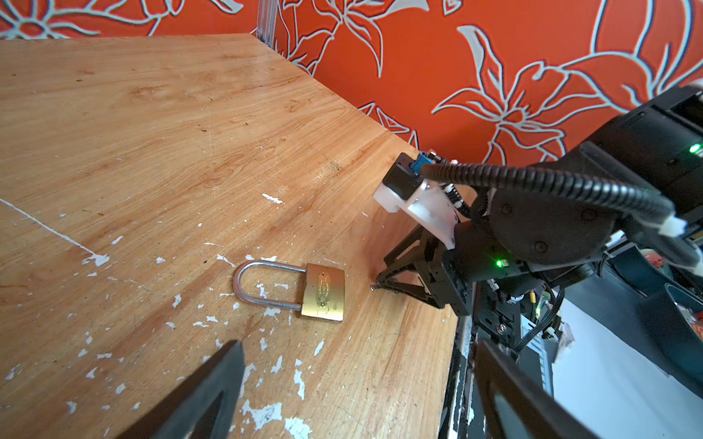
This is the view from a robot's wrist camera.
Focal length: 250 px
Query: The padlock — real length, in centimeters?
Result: Maybe 11.7 centimetres.
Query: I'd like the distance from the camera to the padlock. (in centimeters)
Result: It's 26.4 centimetres away.
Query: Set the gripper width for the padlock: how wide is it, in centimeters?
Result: 4.6 centimetres wide.
